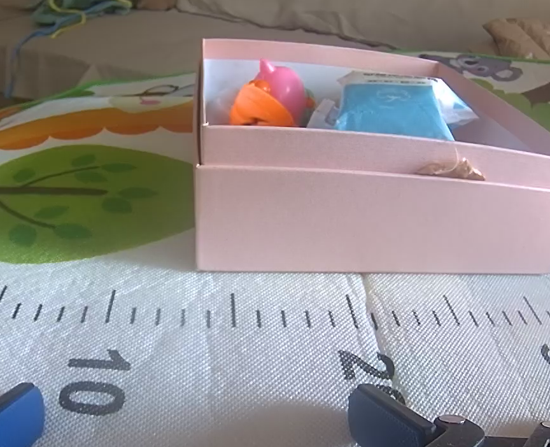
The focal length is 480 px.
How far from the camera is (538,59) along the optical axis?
64.3cm

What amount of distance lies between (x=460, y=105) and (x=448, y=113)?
2.0cm

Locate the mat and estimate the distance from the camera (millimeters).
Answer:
[193,365], 162 millimeters

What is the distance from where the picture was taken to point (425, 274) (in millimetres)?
225

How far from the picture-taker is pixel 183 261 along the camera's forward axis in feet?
0.70

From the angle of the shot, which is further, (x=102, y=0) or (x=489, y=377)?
(x=102, y=0)

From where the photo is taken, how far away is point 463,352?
0.600 ft

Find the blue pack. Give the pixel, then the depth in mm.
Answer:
[389,116], 233 mm

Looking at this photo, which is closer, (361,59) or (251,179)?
(251,179)

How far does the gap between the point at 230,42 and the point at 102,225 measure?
178 mm

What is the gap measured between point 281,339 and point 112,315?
0.220 ft

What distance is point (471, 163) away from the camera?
0.642 ft

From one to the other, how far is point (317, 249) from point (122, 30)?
1165 millimetres

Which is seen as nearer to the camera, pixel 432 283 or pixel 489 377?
pixel 489 377

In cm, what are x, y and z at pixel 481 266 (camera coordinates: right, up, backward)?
(10.6, -1.9, -22.7)

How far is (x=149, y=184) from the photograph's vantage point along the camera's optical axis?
272 mm

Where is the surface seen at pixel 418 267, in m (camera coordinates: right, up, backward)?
(0.069, -0.020, -0.222)

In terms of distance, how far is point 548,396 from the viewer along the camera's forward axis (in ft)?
0.54

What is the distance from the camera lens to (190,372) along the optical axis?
6.28 inches
